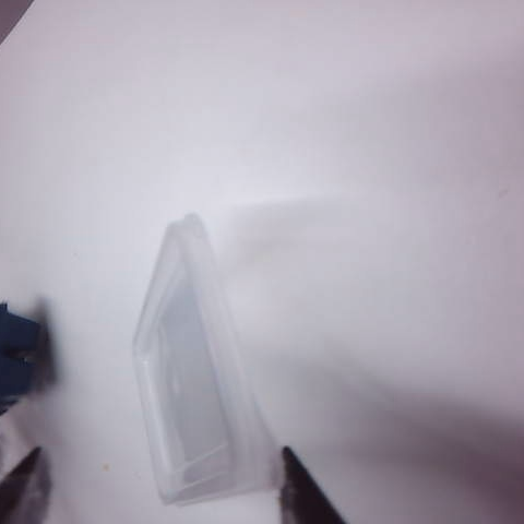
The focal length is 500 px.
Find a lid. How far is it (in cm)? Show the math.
Position in the image: (195, 371)
Edges: (169, 225), (223, 497)
Apparent size = √((223 − 169)² + (497 − 225)²) = 277 px
Real size ≈ 10.5 cm
Depth = focal length × real size ÷ apparent size = 500 × 10.5 ÷ 277 = 19.0 cm
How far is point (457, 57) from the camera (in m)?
0.099
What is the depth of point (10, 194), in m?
0.411
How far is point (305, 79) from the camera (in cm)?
13.2
